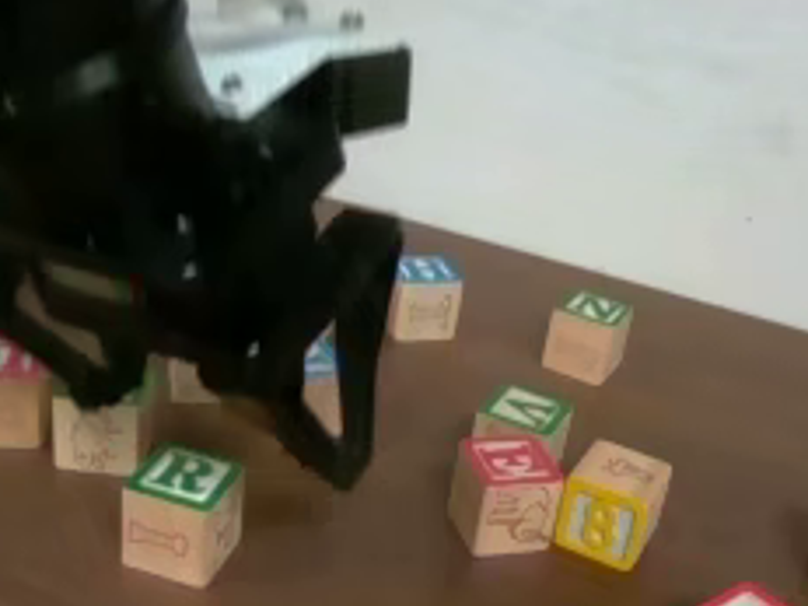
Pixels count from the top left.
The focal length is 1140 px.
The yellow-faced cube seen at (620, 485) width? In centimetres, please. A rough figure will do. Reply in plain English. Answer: Somewhere near 3 cm.
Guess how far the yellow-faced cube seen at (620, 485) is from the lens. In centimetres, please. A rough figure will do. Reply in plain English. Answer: The yellow-faced cube seen at (620, 485) sits about 40 cm away.
